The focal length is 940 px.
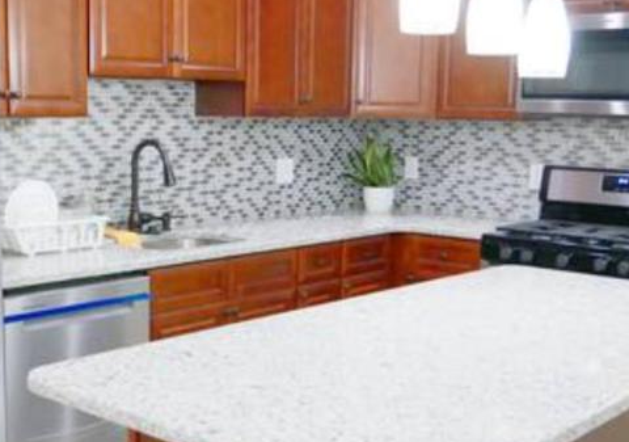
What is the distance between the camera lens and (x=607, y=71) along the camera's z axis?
13.5ft

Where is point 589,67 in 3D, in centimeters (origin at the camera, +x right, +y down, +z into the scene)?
(115, -64, 417)

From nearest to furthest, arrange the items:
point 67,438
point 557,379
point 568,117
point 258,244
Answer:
point 557,379 → point 67,438 → point 258,244 → point 568,117

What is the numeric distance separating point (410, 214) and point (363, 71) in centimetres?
88

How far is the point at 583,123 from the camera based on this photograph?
457cm

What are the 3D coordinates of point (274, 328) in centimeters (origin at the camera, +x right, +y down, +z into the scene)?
(-10, 26, 223)

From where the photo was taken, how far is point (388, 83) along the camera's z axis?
460 centimetres

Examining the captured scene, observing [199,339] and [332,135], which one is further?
[332,135]

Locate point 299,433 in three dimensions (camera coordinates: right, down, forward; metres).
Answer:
(-0.02, 0.34, 1.51)

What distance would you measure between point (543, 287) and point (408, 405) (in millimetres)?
1259

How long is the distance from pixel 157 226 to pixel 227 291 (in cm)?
50

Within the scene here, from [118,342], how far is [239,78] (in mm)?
1388

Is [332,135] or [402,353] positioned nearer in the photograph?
[402,353]

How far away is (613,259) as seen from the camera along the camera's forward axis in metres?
3.81

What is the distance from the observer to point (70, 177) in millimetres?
3661

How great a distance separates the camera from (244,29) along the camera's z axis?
13.1ft

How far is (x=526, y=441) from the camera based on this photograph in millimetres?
1521

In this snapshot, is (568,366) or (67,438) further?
(67,438)

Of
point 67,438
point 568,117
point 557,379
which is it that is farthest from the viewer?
point 568,117

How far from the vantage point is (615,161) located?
14.7 feet

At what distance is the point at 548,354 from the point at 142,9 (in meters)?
2.17

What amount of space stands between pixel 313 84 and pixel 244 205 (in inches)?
25.8

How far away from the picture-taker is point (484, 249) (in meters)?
4.19
